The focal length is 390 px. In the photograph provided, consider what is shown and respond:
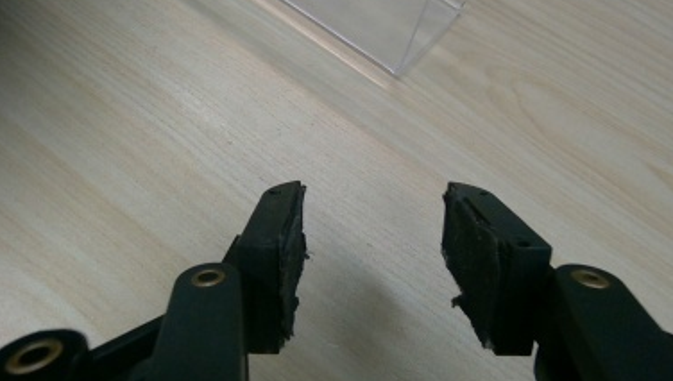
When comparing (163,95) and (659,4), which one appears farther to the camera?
(659,4)

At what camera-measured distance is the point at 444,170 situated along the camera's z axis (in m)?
0.154

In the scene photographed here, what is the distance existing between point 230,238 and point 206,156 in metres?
0.033

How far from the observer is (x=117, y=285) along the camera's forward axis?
117 mm

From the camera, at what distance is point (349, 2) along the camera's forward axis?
157 millimetres

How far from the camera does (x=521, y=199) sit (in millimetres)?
155

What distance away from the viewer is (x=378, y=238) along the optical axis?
13.7 cm

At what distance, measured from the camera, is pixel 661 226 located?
16.0 centimetres

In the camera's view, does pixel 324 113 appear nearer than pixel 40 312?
No

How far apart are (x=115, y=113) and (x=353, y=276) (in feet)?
0.342

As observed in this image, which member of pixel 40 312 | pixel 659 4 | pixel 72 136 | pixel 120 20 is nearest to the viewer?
pixel 40 312

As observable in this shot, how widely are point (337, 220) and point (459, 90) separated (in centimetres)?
8.7

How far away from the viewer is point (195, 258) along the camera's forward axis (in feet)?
0.409

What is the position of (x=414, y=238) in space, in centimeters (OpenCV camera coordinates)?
(2.8, 1.7, 14.0)

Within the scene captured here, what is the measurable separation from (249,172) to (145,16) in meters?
0.087

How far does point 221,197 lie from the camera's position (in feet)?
0.442

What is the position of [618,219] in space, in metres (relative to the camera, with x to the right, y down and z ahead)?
(0.116, 0.012, 0.158)

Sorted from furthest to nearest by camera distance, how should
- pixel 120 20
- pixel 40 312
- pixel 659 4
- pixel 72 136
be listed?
1. pixel 659 4
2. pixel 120 20
3. pixel 72 136
4. pixel 40 312

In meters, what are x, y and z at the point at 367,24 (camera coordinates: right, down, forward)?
(0.013, -0.068, 0.159)

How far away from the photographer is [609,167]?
0.169 m

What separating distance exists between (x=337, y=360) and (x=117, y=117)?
0.114 metres

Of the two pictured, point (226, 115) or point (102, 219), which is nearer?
point (102, 219)

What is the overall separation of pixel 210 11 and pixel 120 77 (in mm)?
50
